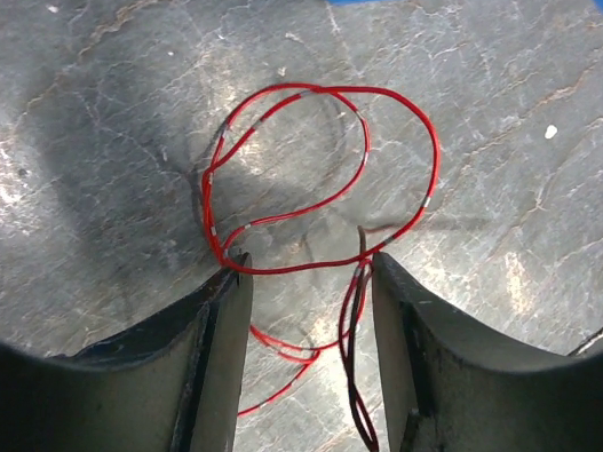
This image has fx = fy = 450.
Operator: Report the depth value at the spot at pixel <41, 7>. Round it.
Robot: 11 cm.
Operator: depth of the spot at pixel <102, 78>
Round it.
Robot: 12 cm.
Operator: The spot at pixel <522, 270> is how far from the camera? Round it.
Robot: 22 cm.
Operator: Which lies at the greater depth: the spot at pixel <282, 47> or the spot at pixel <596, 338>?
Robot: The spot at pixel <596, 338>.
